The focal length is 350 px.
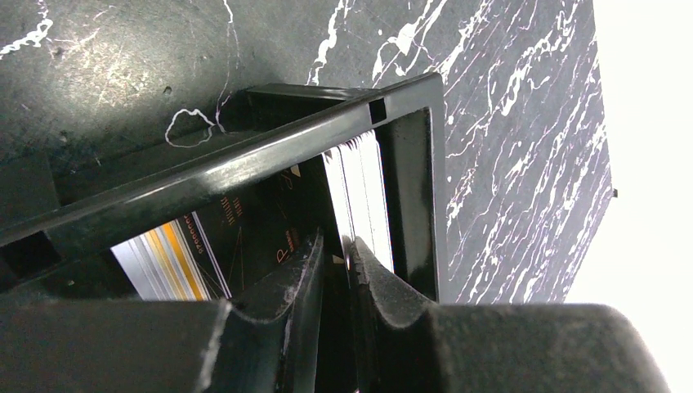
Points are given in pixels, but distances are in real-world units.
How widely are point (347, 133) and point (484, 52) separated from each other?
0.749 feet

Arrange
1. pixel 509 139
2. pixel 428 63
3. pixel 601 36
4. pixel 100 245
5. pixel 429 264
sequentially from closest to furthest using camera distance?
pixel 100 245
pixel 429 264
pixel 428 63
pixel 509 139
pixel 601 36

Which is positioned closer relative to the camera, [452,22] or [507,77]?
[452,22]

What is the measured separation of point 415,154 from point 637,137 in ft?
2.03

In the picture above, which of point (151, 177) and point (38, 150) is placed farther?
point (38, 150)

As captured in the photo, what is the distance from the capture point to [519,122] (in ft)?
1.15

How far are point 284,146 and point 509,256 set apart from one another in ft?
1.35

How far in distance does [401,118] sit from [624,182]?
75.4 centimetres

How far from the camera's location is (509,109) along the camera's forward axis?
33.0 centimetres

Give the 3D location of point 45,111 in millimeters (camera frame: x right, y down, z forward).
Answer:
(-99, -30, 117)

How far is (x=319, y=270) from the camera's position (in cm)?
12.7

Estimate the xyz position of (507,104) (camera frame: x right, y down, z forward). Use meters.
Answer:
(0.156, -0.088, 0.326)

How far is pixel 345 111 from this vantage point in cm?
10.1

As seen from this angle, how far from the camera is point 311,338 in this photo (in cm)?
10.4

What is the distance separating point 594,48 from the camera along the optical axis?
43.3cm

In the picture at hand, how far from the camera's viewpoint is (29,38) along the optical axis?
0.11m

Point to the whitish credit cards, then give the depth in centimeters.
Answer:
[364,180], 12.8 centimeters

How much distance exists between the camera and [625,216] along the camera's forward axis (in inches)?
28.52
